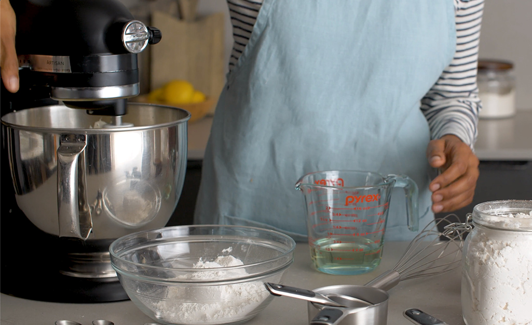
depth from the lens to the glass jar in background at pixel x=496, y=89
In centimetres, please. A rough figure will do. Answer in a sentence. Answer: The glass jar in background at pixel x=496, y=89 is at a depth of 189 cm.
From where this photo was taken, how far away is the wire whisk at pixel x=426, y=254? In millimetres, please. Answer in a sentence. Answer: The camera sees the wire whisk at pixel x=426, y=254 at a depth of 1112 mm.
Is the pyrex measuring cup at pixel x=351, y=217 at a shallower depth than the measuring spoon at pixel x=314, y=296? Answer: No
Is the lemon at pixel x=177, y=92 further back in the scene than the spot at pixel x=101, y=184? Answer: Yes
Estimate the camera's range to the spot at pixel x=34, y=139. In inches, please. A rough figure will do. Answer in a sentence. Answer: The camera is separated from the spot at pixel x=34, y=139 by 39 in.
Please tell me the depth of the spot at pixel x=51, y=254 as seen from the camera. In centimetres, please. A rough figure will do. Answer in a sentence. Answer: The spot at pixel x=51, y=254 lies at roughly 106 cm from the camera.
